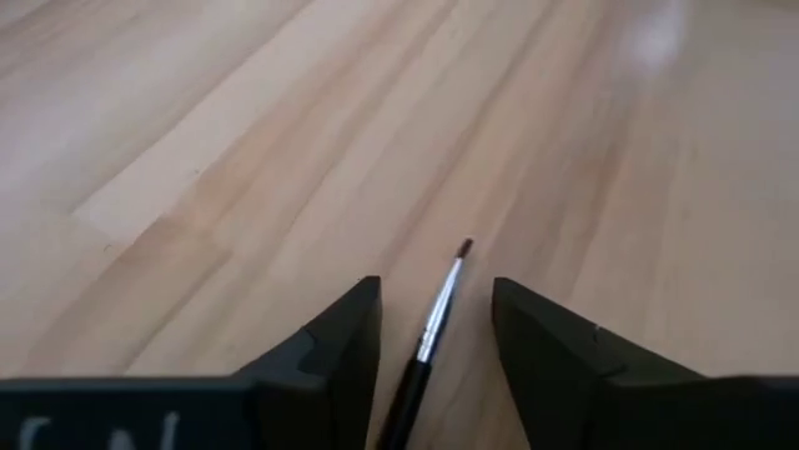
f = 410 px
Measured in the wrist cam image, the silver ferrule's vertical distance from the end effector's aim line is 0.1 cm down.
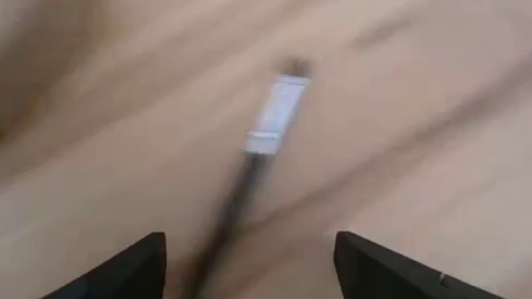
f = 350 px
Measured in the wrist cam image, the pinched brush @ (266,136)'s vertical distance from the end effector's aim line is 3.1 cm up.
